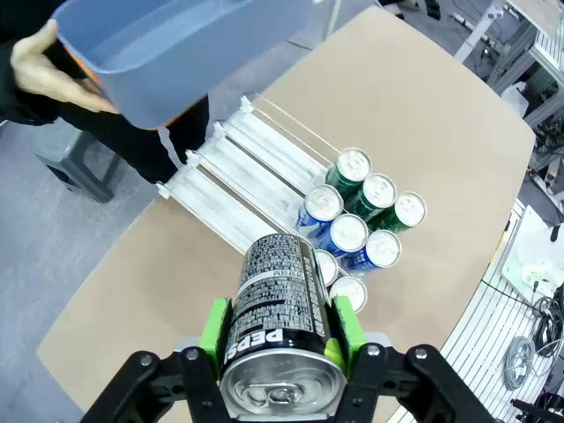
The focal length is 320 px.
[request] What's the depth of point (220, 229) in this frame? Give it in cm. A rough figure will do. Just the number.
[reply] 54
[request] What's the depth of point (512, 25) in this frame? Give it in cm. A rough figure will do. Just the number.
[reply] 212
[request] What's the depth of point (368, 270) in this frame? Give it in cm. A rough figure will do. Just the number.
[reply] 47
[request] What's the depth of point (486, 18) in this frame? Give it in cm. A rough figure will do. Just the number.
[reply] 110
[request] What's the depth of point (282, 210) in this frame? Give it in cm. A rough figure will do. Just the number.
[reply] 56
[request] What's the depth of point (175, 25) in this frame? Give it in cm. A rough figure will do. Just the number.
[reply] 36
